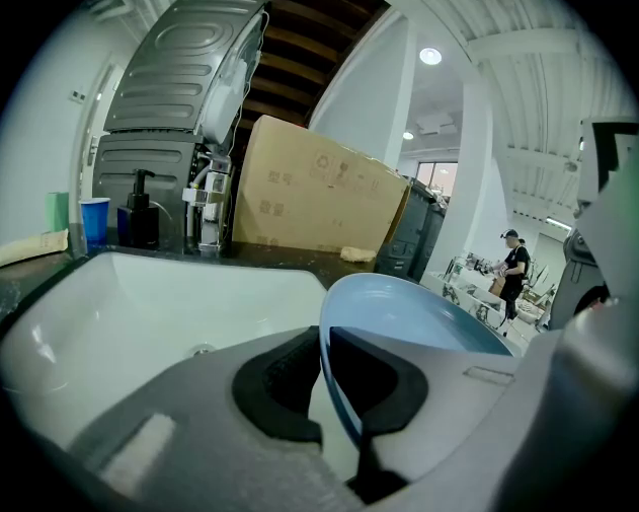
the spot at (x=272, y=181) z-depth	32.7 centimetres.
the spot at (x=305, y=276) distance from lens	31.8 centimetres.
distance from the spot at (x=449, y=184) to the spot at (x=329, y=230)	569.3 centimetres.
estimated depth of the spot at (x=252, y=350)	7.0 centimetres.
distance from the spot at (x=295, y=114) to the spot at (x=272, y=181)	190.1 centimetres.
